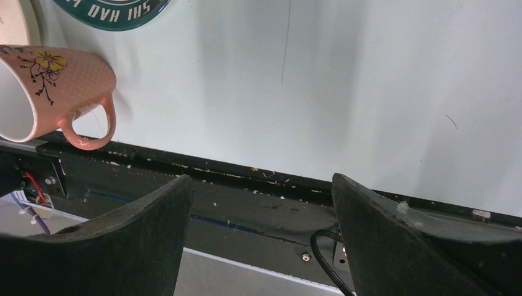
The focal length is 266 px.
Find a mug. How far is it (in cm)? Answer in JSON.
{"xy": [56, 86], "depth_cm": 23.1}
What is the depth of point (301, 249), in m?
0.318
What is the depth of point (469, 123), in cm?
21.5
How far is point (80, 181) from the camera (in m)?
0.399
